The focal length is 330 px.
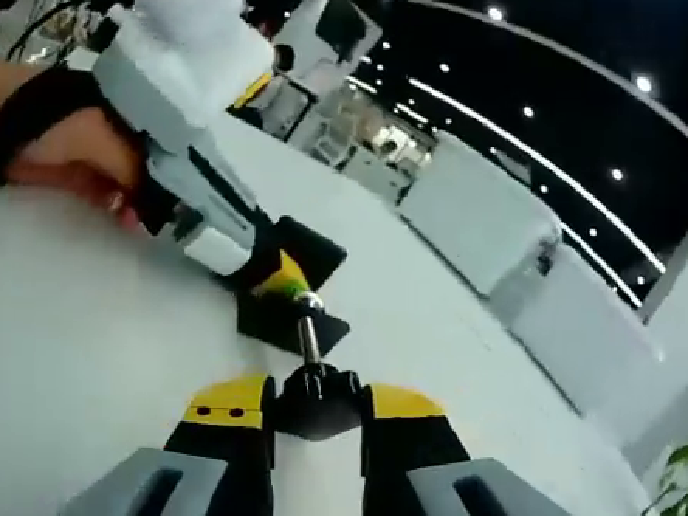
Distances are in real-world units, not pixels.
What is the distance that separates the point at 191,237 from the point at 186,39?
8.6 cm

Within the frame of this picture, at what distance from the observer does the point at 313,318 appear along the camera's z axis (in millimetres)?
157

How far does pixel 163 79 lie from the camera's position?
0.097 m

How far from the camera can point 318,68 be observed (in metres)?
1.840

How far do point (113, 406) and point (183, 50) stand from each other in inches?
5.30

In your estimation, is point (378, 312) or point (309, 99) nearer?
point (378, 312)

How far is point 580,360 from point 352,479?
0.723 metres

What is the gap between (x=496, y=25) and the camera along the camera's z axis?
2.408 metres

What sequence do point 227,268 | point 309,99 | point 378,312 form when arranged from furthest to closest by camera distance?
point 309,99
point 378,312
point 227,268

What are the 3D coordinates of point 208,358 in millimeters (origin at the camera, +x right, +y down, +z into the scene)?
(-60, 47, 133)

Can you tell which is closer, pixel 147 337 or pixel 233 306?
pixel 147 337

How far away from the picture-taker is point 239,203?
173mm

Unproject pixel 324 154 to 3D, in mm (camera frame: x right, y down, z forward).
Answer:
(-200, -1101, 3345)

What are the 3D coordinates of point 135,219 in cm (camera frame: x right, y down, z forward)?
(-9.8, -1.6, 13.1)

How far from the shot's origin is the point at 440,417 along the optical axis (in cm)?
8.4

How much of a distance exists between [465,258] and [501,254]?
0.099m

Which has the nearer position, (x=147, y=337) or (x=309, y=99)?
(x=147, y=337)

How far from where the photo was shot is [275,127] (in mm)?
2102

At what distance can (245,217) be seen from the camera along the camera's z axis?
0.168m

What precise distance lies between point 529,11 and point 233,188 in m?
3.427

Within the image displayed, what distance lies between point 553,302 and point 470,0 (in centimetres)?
349.8

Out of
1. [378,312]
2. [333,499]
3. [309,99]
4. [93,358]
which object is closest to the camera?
[93,358]

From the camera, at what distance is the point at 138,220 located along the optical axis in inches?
5.24
